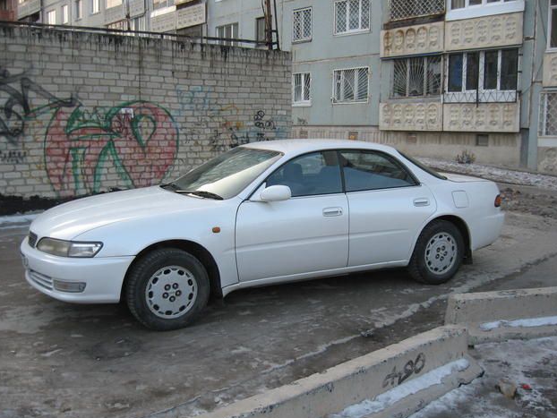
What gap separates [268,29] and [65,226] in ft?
32.3

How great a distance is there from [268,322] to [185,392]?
4.59ft

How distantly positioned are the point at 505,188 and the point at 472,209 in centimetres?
838

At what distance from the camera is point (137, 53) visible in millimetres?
11490

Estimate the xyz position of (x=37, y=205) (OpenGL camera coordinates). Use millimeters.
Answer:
(-4206, 62, -10639)

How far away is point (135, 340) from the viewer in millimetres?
4723

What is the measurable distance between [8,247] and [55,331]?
367 cm

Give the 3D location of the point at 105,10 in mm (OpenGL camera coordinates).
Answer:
(-10528, 12078, -37051)

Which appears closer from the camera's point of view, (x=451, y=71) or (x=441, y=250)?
(x=441, y=250)

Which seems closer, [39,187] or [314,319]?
[314,319]

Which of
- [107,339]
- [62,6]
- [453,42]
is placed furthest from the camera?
[62,6]

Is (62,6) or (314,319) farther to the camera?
(62,6)

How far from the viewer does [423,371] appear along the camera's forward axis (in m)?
4.03

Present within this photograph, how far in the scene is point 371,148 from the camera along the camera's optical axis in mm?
6056

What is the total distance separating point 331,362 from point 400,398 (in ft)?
2.34

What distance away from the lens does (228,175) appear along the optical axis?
5609 mm

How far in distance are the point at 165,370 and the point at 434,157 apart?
18.0m

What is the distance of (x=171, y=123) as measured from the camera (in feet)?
39.4

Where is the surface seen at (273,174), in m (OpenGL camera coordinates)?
(-0.04, 0.30, -5.41)

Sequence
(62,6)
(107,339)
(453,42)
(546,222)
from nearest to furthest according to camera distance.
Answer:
(107,339)
(546,222)
(453,42)
(62,6)

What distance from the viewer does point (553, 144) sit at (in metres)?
17.6

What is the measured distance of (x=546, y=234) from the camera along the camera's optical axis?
9089mm

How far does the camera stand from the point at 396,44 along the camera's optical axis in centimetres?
2167
